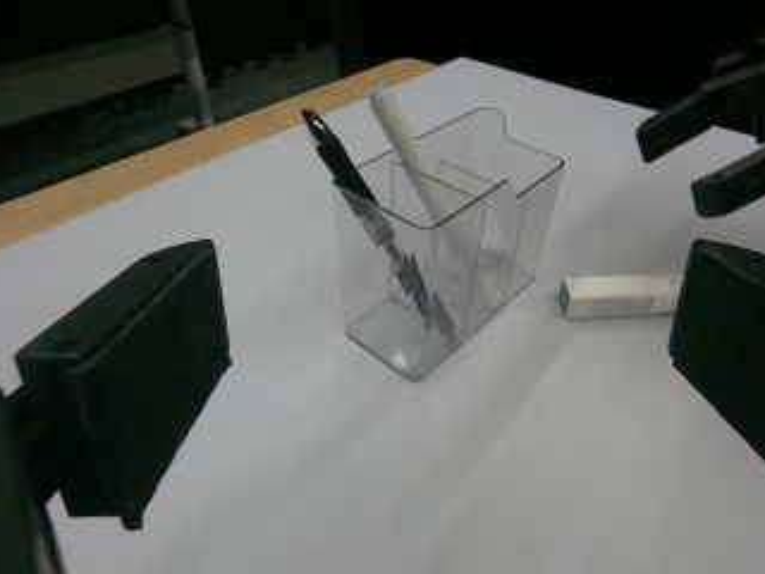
Tell me the width of the organizer at [472, 247] in the real world. No need to be exact. Don't use digits.

fifteen centimetres

camera to the black pen at [331, 151] distance pls
No need to be exact. Don't use digits.

twenty-three centimetres

distance camera the organizer at [472, 247]
No need to be exact. Don't use digits.

twenty-five centimetres

